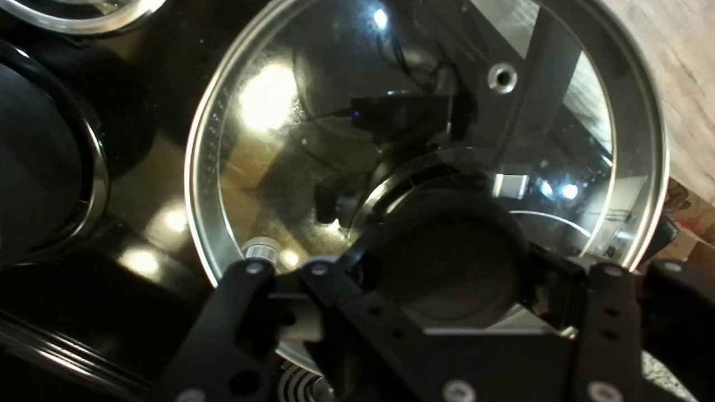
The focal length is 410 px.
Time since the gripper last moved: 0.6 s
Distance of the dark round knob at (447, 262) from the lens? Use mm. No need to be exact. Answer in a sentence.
Seen from the camera, the dark round knob at (447, 262) lies at a depth of 132 millimetres.
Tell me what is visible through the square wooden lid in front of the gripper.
The lid is round and made of glass, not square and wooden.
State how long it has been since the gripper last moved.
It has been 0.6 s since the gripper last moved.
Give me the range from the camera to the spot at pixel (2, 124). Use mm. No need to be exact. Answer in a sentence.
From the lens, the spot at pixel (2, 124) is about 283 millimetres away.
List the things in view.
A glass lid with a black knob, a dark gripper, a shiny black surface, and round dark objects with shiny rims at the left.
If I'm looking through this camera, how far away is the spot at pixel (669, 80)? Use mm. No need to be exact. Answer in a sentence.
The estimated depth of the spot at pixel (669, 80) from the camera is 1311 millimetres.
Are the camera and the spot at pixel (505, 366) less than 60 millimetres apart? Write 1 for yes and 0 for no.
0
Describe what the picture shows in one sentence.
A dark gripper is at a round glass lid with a metal rim and a black knob, above a shiny black surface that looks like a stovetop.
